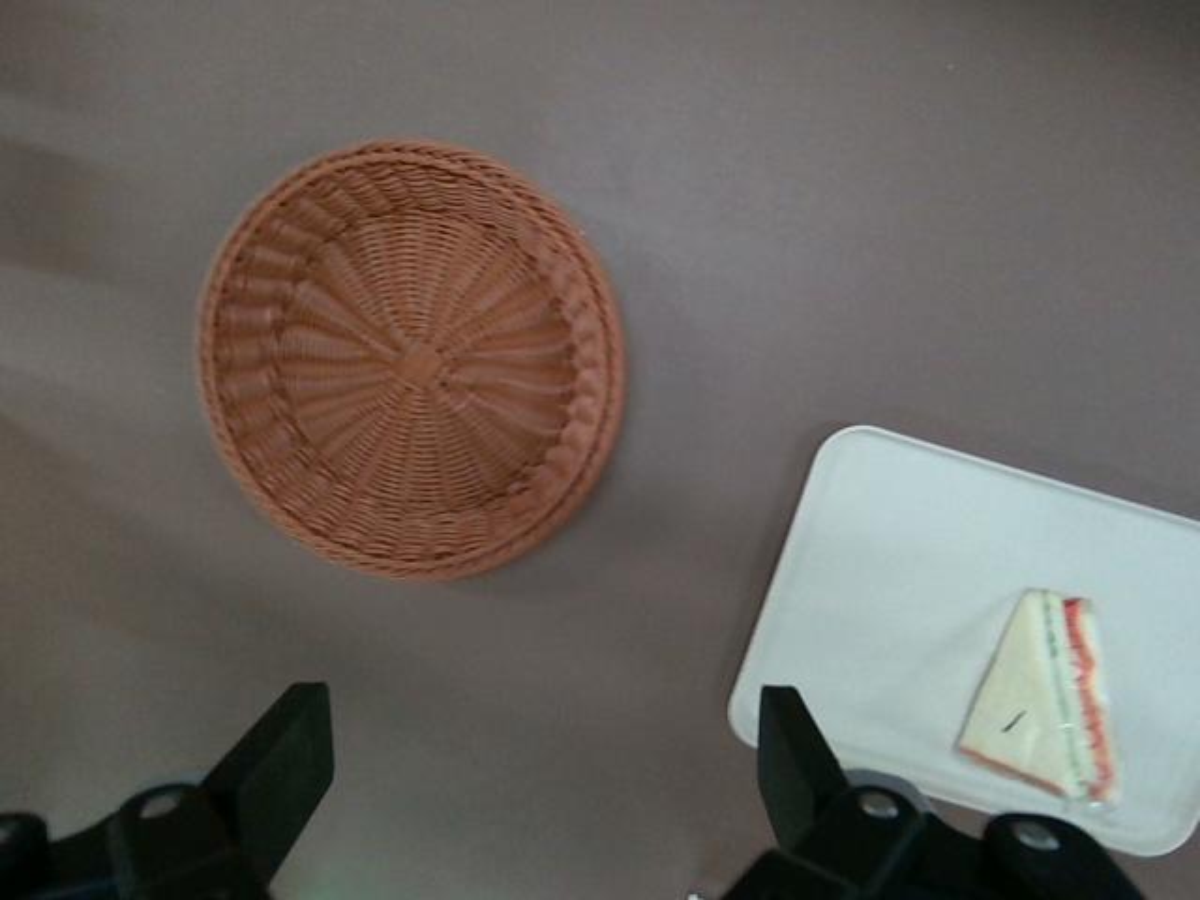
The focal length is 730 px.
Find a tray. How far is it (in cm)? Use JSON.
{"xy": [914, 548], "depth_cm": 54.5}
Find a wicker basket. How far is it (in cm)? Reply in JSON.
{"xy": [415, 351], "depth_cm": 52.2}
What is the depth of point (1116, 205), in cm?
49.8
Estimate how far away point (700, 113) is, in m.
0.500
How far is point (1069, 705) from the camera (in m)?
0.537
